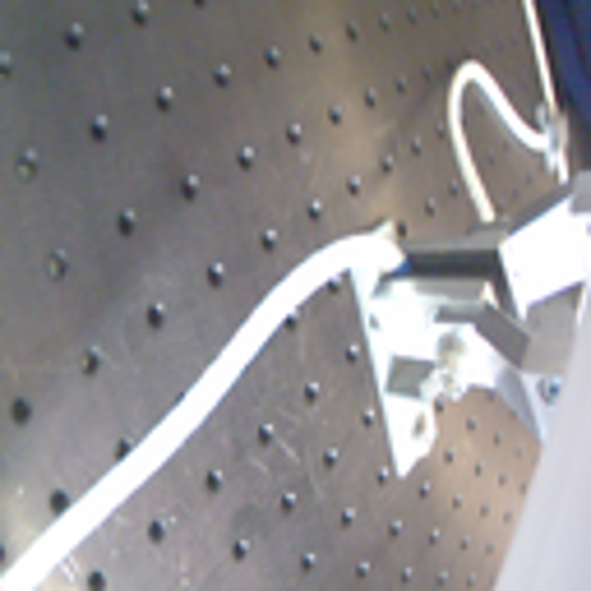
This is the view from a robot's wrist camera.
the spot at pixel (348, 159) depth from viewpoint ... 210 millimetres.
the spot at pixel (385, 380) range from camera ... 217 millimetres.
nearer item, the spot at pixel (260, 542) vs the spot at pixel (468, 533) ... The spot at pixel (260, 542).
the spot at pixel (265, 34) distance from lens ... 185 millimetres.
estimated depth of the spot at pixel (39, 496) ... 131 millimetres.
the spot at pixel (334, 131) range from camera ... 205 millimetres.
